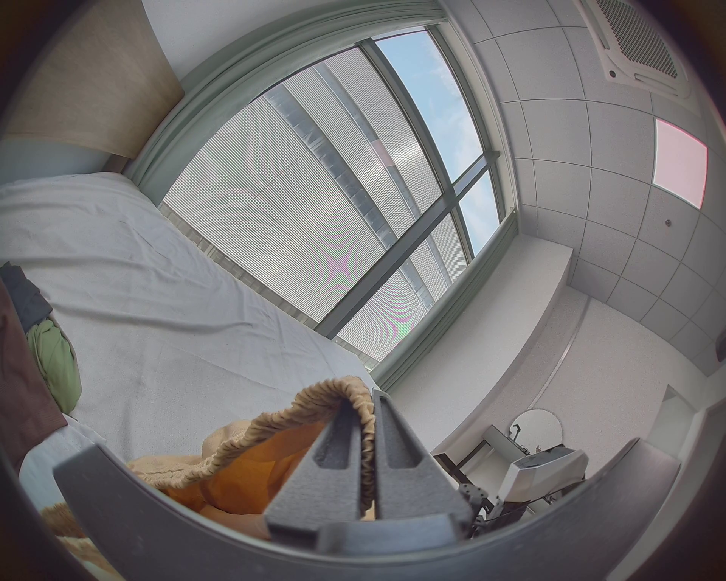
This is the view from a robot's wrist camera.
Estimate how far from the lens the spot at pixel x=309, y=180 is. In meters, please. Leave out the unit. Answer: 1.06
I'd like the distance from the camera to the spot at pixel x=207, y=430. In meters, please. Leave out the unit. Answer: 0.25
Can you tell how far the spot at pixel x=525, y=276 is from the camera? In meters, please. Leave out the unit. Answer: 1.91
How far is the spot at pixel x=215, y=167 from where the picture was taken? In meters, please. Leave out the unit. Answer: 0.76
What's nearer the camera in this picture, the spot at pixel x=393, y=258 or the spot at pixel x=397, y=315? Answer: spot at pixel x=393, y=258
From the camera, how far is the spot at pixel x=429, y=267? In meters, please. Leave out the unit. Answer: 1.78
